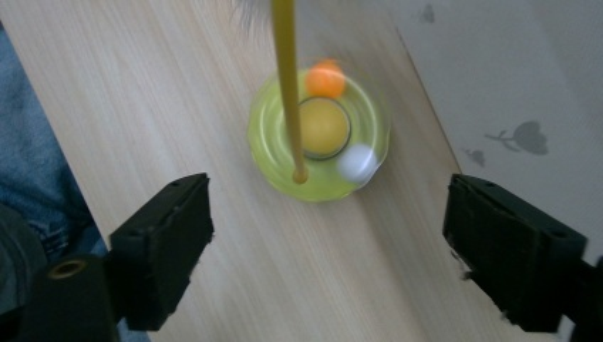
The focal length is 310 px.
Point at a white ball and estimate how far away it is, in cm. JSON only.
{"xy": [357, 163], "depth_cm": 17.2}
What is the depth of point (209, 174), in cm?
23.2
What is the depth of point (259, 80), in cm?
23.6
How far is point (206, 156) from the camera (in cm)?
23.2
